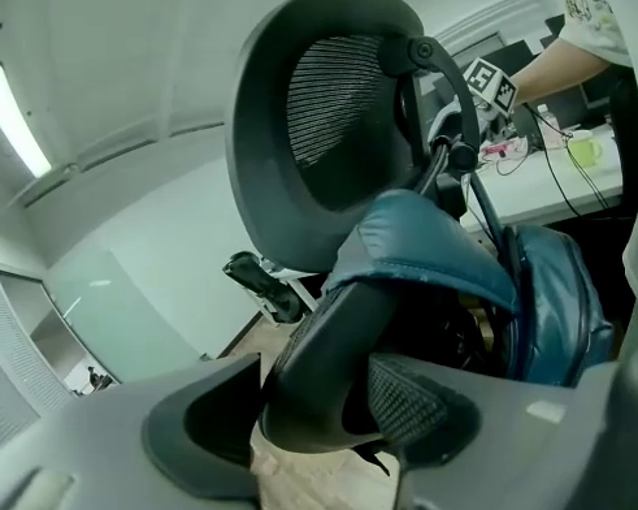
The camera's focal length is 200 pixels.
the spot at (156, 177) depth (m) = 2.205
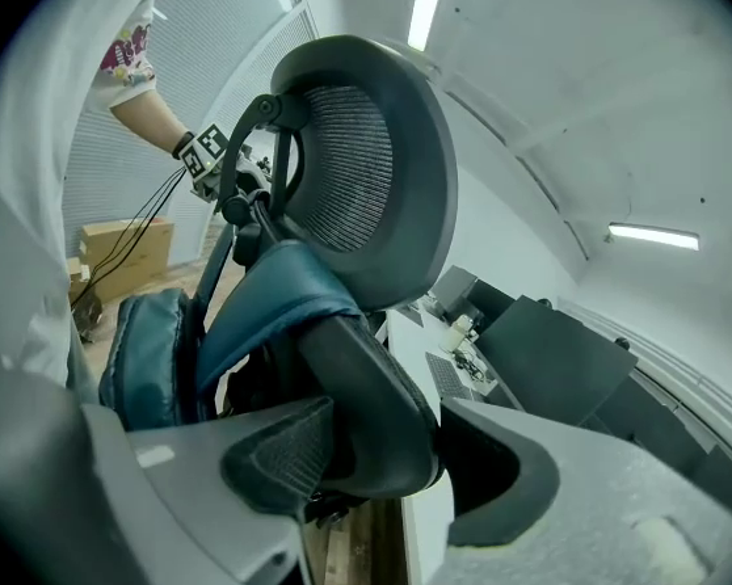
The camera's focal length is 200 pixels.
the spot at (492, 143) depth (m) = 2.121
